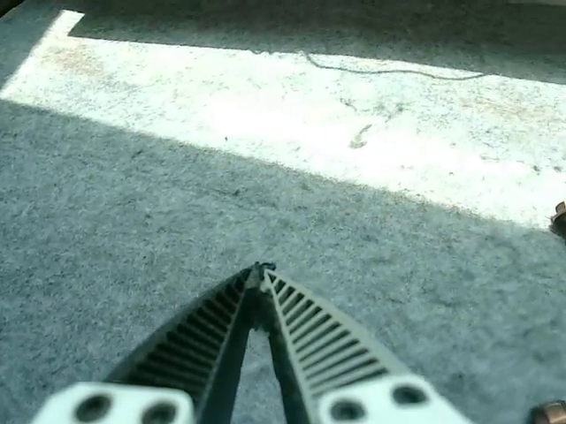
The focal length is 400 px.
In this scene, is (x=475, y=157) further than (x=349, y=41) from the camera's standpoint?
No

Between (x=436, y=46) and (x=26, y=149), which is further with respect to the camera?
(x=436, y=46)

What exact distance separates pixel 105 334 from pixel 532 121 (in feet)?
1.033

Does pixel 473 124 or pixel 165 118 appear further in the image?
pixel 165 118

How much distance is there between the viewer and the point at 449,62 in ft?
1.095

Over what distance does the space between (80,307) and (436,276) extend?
8.01 inches

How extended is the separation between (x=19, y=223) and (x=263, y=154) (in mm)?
171

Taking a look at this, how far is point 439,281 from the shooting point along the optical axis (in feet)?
0.731

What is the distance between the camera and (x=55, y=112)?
33.2 cm

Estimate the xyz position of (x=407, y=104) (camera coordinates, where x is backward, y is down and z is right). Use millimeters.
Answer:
(-308, -83, 96)

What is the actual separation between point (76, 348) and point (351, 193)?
0.185 m

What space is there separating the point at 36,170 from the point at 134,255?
11.8 cm

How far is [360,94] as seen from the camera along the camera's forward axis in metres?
0.318

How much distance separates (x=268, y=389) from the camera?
19.7cm

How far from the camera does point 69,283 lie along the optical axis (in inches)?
9.42

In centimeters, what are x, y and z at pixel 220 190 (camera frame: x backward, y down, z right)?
(-27.2, -1.5, -4.2)

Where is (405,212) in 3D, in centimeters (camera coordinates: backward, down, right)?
(-25.1, 0.0, 7.7)

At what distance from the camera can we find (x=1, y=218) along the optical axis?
272 mm

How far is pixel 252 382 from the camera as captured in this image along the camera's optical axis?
0.653 ft

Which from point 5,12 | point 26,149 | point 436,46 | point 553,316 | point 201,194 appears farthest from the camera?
point 5,12

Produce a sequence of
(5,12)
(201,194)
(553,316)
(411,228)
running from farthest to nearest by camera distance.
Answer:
(5,12) > (201,194) > (411,228) > (553,316)

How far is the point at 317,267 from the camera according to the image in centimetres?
23.3

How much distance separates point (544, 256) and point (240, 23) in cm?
32.7
